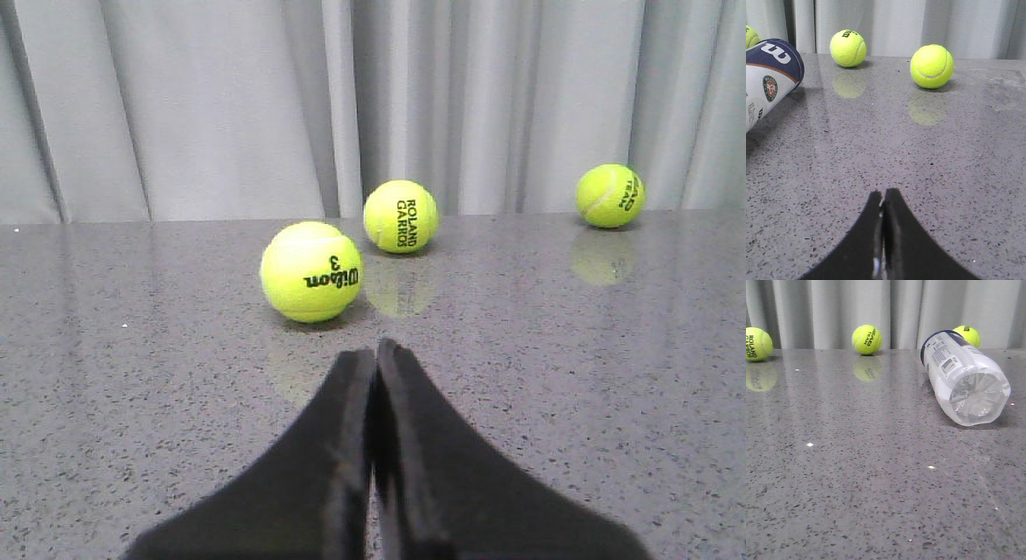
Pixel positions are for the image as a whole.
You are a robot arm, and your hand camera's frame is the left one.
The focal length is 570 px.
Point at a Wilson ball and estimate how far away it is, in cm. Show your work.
Position in the image: (311, 272)
Edge pixels: (259, 271), (363, 271)
Span in the image = 363 - 259 = 104 px
Physical span ≈ 6.9 cm
Depth = focal length * physical span / span in the image = 570 * 6.9 / 104 = 37.8 cm
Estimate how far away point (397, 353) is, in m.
0.12
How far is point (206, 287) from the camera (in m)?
0.46
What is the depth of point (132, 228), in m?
0.64
